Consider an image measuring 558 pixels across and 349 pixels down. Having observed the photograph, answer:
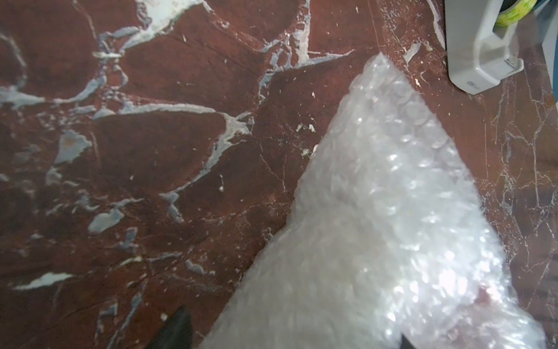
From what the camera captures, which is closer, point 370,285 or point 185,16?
point 370,285

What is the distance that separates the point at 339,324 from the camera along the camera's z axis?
69 millimetres

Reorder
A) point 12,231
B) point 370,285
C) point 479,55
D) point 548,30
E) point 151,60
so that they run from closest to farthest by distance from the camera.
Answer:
point 370,285 → point 12,231 → point 151,60 → point 479,55 → point 548,30

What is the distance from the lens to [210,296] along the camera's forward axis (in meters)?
0.129

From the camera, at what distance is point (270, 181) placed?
0.498ft

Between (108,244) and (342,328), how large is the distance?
0.099 meters

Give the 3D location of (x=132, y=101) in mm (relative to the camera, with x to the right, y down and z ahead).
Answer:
(-68, -32, 119)

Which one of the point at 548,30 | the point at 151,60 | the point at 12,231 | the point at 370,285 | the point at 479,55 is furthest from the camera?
the point at 548,30

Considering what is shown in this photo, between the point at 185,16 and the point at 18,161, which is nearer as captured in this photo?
the point at 18,161

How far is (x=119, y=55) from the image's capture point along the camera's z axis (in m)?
0.117

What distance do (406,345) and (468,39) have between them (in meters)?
0.280

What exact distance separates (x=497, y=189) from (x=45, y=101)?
1.289ft

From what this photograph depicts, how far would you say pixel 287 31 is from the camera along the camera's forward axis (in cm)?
16.7

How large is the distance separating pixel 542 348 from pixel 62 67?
0.216 meters

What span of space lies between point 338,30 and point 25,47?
178mm

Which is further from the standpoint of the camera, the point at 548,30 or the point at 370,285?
the point at 548,30

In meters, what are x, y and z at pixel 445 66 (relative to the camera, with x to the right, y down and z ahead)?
(0.167, -0.102, 0.261)

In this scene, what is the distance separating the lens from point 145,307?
0.378ft

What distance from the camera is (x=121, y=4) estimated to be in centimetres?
12.0

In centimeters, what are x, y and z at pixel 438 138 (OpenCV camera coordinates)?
(6.3, -1.3, 10.4)

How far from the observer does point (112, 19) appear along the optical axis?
117mm

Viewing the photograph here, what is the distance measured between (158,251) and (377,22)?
22.4cm

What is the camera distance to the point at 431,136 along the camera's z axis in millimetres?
103
